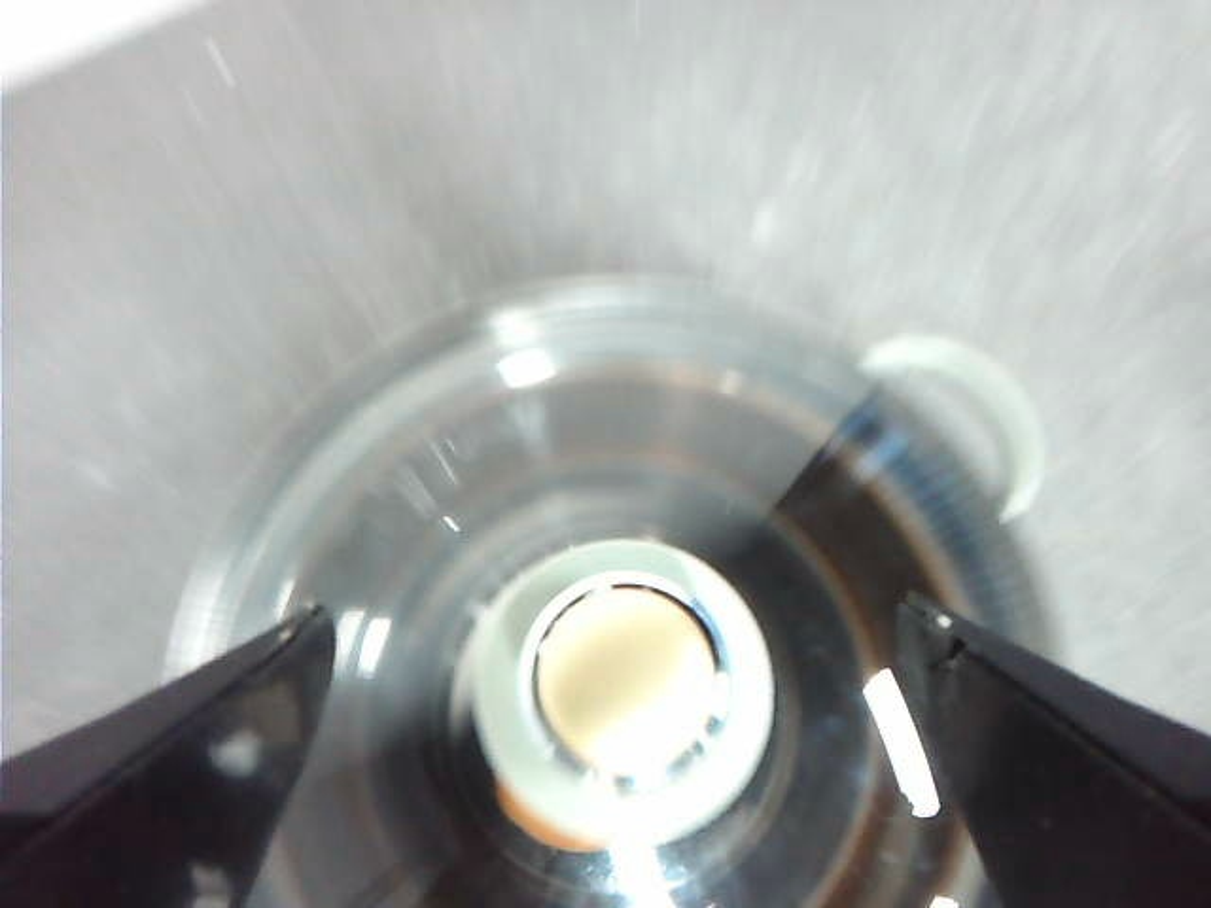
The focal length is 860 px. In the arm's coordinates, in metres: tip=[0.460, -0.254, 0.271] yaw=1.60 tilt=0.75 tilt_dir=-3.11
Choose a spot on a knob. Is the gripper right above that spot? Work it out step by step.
Knob: at (625, 683)
Going straight down, the gripper lands at: (621, 679)
Error right in the picture ≈ 0.000 m
Error up in the picture ≈ -0.001 m
Picture right, in the arm's axes = (cos(yaw), sin(yaw)) = (cos(1.60), sin(1.60)) = (-0.029, 1.000)
Picture up, in the arm's axes = (-sin(yaw), cos(yaw)) = (-1.000, -0.029)
Move = error right * picture right + error up * picture up = 0.000 * (-0.029, 1.000) + (-0.001) * (-1.000, -0.029) = (0.001, 0.000) m
Target = tip + move = (0.460, -0.254) + (0.001, 0.000) = (0.461, -0.254) m
Distance to move = sqrt(0.001^2 + 0.000^2) = 0.001 m
Lined up (within 0.02 m)? 0.001 < 0.02, so yes
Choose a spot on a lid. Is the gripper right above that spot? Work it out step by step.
Lid: at (381, 492)
Going straight down, the gripper lands at: (621, 679)
Error right in the picture ≈ -0.075 m
Error up in the picture ≈ 0.065 m
Picture right, in the arm's axes = (cos(yaw), sin(yaw)) = (cos(1.60), sin(1.60)) = (-0.029, 1.000)
Picture up, in the arm's axes = (-sin(yaw), cos(yaw)) = (-1.000, -0.029)
Move = error right * picture right + error up * picture up = -0.075 * (-0.029, 1.000) + 0.065 * (-1.000, -0.029) = (-0.063, -0.077) m
Target = tip + move = (0.460, -0.254) + (-0.063, -0.077) = (0.397, -0.331) m
Distance to move = sqrt((-0.063)^2 + (-0.077)^2) = 0.099 m
Lined up (within 0.02 m)? 0.099 >= 0.02, so no
